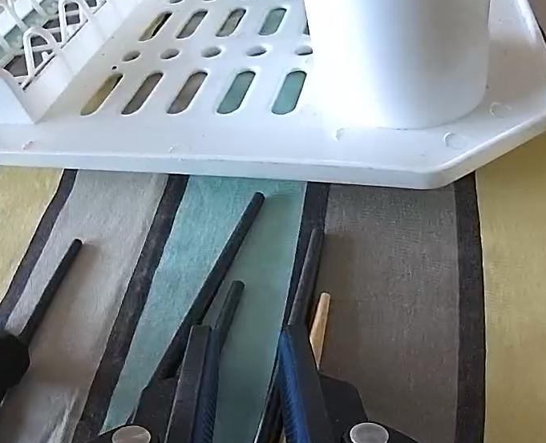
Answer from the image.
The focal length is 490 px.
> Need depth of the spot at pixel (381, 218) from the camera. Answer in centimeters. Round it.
16
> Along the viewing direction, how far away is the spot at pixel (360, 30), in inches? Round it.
6
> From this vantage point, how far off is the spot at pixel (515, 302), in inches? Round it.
5
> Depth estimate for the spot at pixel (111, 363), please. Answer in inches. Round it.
5
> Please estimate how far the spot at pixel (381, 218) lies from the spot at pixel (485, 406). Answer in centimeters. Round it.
7
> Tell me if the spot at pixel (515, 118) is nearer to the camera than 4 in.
No
